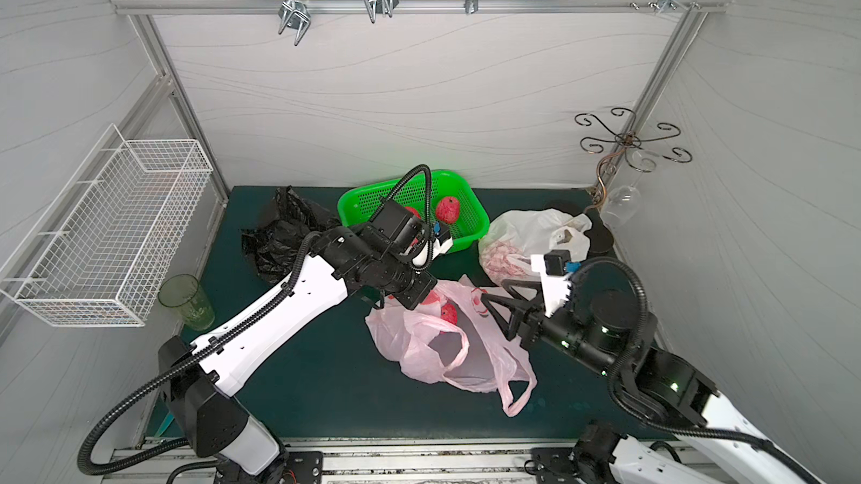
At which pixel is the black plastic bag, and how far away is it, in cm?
(289, 225), 97.6 cm
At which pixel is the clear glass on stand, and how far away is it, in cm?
(624, 199), 89.2 cm
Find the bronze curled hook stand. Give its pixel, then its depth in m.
(641, 156), 0.831 m
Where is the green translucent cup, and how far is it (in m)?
(179, 291), 0.858 m
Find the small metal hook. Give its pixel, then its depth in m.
(471, 0), 0.802 m
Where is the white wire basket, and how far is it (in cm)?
(102, 247), 70.4 cm
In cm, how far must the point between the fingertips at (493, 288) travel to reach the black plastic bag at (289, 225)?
54.7
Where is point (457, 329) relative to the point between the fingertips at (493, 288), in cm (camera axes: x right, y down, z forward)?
-6.3, 6.3, -1.9
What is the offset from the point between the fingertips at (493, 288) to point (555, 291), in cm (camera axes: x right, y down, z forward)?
6.3, -1.1, -9.9
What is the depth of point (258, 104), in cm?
104.1
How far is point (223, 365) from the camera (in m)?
0.42
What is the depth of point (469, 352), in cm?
60.5
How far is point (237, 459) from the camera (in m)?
0.56
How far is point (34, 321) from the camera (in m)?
0.59
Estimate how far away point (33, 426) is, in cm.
60.4
